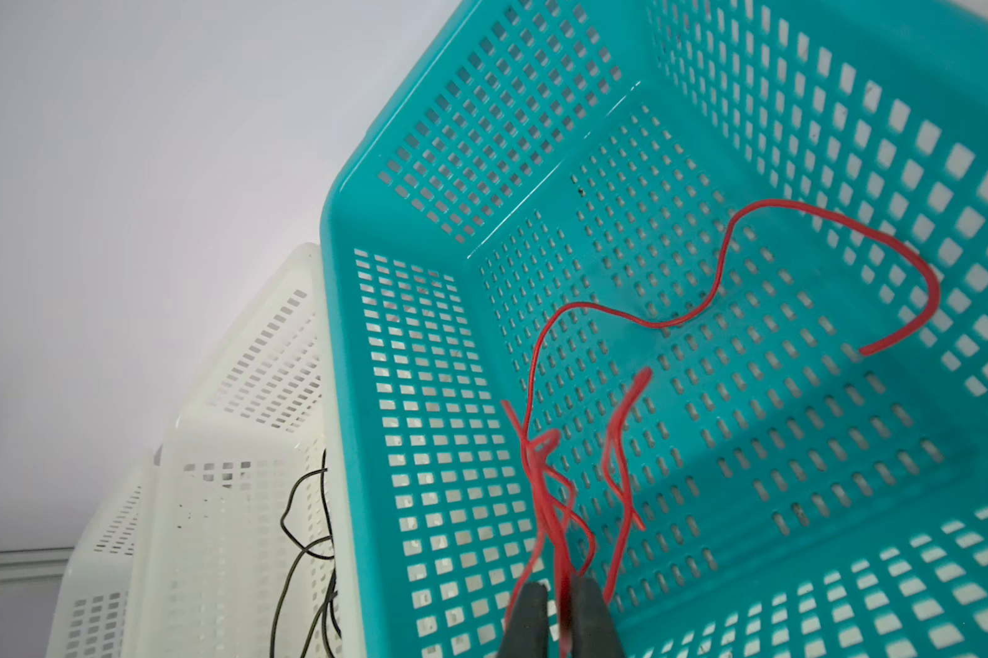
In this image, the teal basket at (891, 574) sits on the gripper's right.
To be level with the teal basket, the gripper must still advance 0.030 m.
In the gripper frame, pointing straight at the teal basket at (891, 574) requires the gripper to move down.
